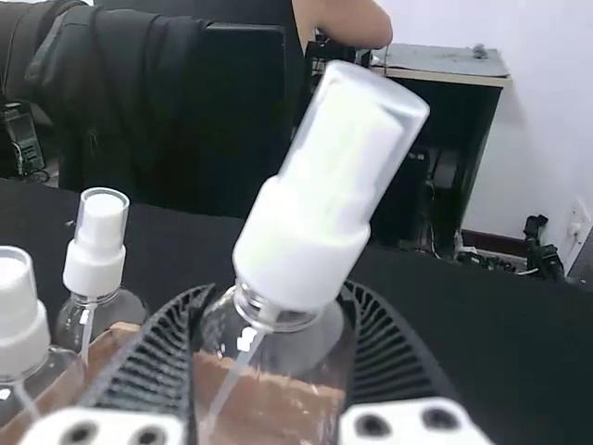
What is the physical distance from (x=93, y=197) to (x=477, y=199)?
5.734ft

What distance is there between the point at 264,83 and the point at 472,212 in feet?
4.581

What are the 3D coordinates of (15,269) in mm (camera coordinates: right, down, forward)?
(-84, 16, 128)

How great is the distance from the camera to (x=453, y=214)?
176.6 centimetres

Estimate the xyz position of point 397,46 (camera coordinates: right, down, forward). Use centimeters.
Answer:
(43.2, -69.4, 171.1)

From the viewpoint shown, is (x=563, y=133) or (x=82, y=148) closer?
(x=82, y=148)

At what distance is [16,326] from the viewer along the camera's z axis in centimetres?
13.1

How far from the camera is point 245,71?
56.8 centimetres

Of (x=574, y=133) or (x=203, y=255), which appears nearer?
(x=203, y=255)

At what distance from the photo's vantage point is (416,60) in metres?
1.537

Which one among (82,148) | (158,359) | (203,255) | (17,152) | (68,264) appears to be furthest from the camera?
(17,152)

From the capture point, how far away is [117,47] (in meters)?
0.538

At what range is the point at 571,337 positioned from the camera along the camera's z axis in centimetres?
29.0

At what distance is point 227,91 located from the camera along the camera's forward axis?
1.896 ft

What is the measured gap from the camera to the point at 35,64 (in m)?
0.529

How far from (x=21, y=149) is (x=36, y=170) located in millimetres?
144

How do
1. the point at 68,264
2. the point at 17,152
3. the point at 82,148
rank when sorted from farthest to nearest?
the point at 17,152 > the point at 82,148 > the point at 68,264

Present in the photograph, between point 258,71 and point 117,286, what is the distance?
45.5cm

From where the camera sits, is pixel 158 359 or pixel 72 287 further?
pixel 72 287

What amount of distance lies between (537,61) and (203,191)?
1.307m

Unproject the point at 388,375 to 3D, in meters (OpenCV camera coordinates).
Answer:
(0.021, 0.034, 0.091)

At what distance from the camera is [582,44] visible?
126.5 centimetres

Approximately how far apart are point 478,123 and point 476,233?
453mm
